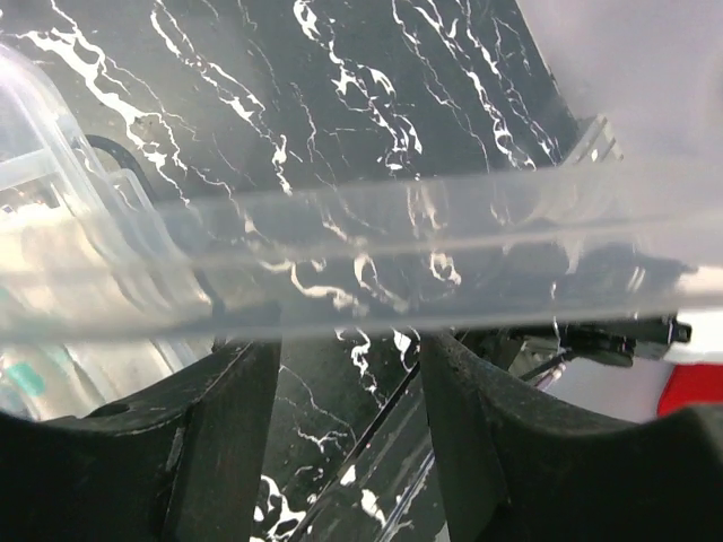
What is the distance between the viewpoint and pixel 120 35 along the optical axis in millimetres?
253

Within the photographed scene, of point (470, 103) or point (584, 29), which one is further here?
point (584, 29)

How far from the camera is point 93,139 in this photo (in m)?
0.245

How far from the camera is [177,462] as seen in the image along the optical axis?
0.067m

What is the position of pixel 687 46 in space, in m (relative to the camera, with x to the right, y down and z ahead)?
(0.334, -0.227, 0.438)

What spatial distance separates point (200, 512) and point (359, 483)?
290mm

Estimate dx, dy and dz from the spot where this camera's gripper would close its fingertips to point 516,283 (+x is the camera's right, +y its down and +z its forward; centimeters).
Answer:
(10.9, -1.2, 14.1)

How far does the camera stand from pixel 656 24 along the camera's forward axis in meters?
0.438

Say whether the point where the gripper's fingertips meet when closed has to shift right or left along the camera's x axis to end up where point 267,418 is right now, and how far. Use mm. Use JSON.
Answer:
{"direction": "left", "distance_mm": 24}

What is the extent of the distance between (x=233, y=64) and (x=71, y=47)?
9.2cm

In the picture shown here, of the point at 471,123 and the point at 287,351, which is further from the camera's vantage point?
the point at 471,123

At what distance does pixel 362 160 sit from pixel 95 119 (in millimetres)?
182

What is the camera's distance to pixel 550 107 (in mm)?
490

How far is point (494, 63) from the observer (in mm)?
438

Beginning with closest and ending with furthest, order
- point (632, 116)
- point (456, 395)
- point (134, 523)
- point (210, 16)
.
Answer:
1. point (134, 523)
2. point (456, 395)
3. point (210, 16)
4. point (632, 116)

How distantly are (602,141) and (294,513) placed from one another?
1.772 feet

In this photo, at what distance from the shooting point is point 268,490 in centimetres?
29.8

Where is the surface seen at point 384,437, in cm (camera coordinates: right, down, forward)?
(2.5, 13.1, 35.4)

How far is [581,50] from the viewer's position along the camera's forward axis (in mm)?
492

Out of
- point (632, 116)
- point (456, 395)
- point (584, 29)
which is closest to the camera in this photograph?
point (456, 395)

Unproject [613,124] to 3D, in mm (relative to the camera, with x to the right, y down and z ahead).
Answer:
(320, -183, 538)

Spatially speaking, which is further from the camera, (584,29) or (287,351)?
(584,29)

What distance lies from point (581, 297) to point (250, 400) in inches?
10.06

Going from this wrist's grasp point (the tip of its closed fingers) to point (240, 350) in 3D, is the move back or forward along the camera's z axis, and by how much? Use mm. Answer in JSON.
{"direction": "back", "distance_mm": 38}

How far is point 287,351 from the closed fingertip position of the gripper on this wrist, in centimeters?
16.8

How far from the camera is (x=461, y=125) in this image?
410mm

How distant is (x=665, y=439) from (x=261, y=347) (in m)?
0.103
